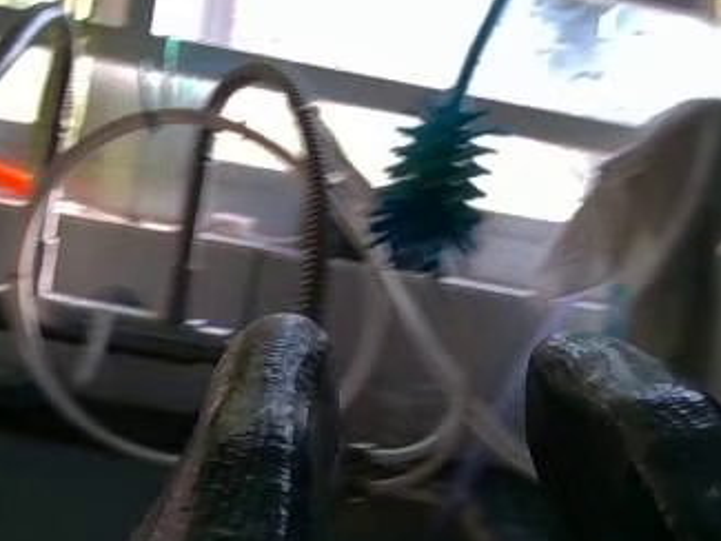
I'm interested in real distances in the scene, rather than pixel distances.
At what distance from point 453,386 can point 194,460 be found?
45.5 cm

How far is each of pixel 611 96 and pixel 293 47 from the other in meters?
0.24

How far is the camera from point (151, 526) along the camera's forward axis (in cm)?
6.7

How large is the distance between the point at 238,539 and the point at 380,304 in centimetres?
53.8

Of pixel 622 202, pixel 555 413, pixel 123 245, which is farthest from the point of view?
pixel 123 245

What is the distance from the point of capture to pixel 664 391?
8.2 cm

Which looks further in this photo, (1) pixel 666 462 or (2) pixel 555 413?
(2) pixel 555 413

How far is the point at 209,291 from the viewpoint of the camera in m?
0.58

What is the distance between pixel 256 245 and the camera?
592 mm

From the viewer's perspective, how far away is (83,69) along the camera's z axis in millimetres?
597

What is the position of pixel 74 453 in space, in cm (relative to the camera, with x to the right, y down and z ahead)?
(-17.8, 11.3, 54.2)

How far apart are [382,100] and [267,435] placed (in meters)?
0.57

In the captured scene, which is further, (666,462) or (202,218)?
(202,218)

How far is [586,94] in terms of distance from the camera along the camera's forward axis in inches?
26.20

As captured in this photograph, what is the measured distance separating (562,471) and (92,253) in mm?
547

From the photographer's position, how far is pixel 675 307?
1.567ft

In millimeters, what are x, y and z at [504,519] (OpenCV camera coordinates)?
(84, 146, 519)

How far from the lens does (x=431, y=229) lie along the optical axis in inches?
17.46

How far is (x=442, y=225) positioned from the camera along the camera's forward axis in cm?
44.3

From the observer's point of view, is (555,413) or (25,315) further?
(25,315)

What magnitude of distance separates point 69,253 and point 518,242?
0.31 m

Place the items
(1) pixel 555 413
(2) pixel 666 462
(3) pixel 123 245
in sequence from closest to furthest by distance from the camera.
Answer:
(2) pixel 666 462 < (1) pixel 555 413 < (3) pixel 123 245

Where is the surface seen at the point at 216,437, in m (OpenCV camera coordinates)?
(-0.012, 0.014, 0.075)
